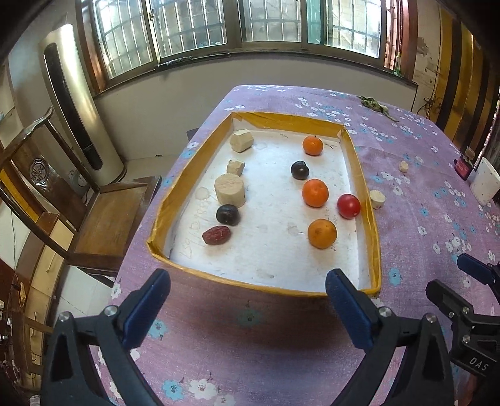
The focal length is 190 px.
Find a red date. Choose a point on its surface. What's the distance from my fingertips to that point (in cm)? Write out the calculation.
Where the fingertips would meet: pixel (246, 265), depth ≈ 13.1 cm
Red date: pixel (216, 235), depth ≈ 20.2 cm
Forward = object depth − fingertip depth = 20.2 − 13.1 = 7.1 cm
Right of the fingertips ≈ -3.2 cm
Down from the fingertips ≈ -1.3 cm
Straight-line distance = √(forward² + right² + down²) = √(7.1² + (-3.2)² + (-1.3)²) = 7.9 cm
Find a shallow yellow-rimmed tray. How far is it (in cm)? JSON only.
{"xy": [373, 237], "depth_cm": 16.6}
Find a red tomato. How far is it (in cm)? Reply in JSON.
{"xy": [348, 205], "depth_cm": 20.9}
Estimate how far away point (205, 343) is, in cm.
15.1
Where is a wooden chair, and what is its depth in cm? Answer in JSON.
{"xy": [103, 219], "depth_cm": 62.4}
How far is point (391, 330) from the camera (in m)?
0.05
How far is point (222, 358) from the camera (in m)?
0.14
